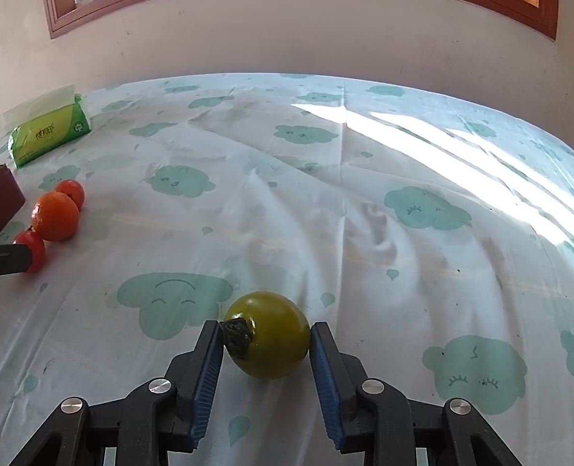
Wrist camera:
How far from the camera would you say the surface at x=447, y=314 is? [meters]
approximately 0.143 m
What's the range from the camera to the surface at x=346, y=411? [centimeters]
approximately 7.0 cm
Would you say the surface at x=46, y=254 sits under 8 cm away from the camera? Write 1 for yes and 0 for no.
0
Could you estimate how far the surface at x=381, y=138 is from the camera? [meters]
approximately 0.294 m
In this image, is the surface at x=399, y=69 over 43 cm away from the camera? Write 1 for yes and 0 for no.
1
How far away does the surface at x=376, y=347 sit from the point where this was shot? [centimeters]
approximately 13.2 cm
